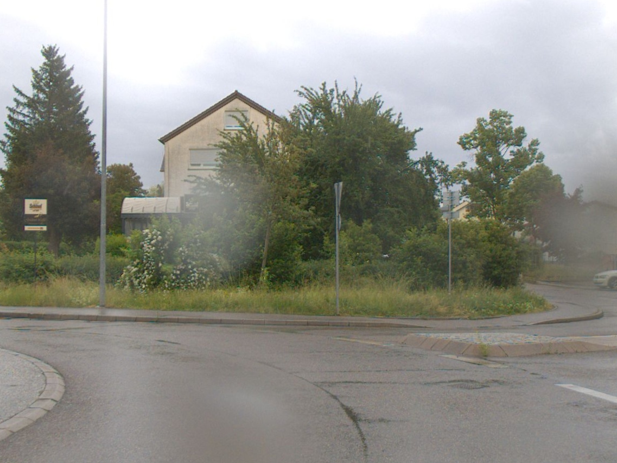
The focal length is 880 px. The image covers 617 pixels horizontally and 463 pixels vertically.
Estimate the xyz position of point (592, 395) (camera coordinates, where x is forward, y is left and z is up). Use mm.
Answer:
(9851, -3142, -1739)

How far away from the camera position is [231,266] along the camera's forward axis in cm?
3036

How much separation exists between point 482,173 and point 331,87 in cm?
4771

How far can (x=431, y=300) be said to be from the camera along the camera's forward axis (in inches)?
954

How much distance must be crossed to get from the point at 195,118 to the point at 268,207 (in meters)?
39.7

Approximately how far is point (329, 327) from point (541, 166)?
54.4m

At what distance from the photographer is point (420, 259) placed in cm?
2856

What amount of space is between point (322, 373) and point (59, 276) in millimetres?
15267

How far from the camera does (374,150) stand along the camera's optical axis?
33.0 m

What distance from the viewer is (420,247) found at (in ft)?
95.5

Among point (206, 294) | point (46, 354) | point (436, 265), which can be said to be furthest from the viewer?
point (436, 265)

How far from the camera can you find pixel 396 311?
76.1ft

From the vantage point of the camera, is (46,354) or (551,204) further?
(551,204)

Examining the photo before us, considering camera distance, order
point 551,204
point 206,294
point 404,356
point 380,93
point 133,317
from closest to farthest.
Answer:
point 404,356
point 133,317
point 206,294
point 380,93
point 551,204

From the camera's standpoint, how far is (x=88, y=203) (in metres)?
54.3

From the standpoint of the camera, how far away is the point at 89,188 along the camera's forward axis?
182 feet

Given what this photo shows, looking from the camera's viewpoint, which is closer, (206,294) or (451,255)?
(206,294)

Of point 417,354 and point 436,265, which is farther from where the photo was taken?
point 436,265

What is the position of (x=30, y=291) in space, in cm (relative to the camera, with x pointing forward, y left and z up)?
(2424, 779, -159)

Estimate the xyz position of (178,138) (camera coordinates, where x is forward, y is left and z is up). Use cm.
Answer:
(6395, 952, 653)

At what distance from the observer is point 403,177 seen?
36182mm

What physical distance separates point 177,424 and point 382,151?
2701 centimetres

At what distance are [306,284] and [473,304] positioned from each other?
5.26 meters
